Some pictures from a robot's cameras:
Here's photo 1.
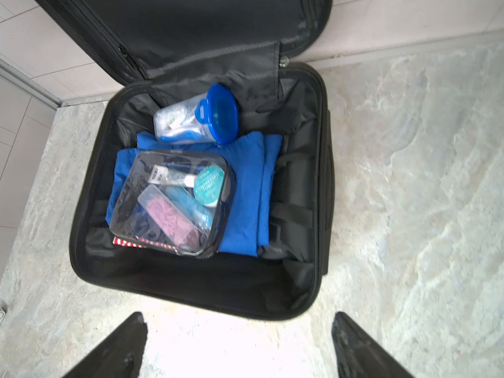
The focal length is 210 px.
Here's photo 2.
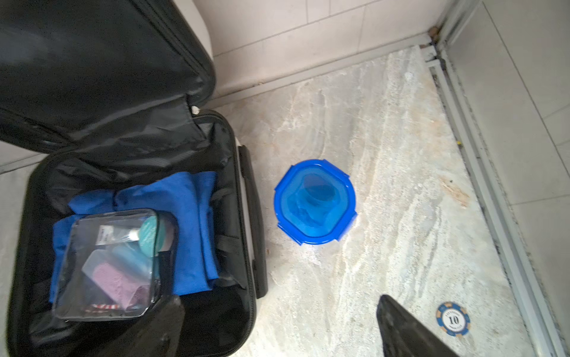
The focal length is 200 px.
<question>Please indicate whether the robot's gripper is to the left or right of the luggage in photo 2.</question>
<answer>right</answer>
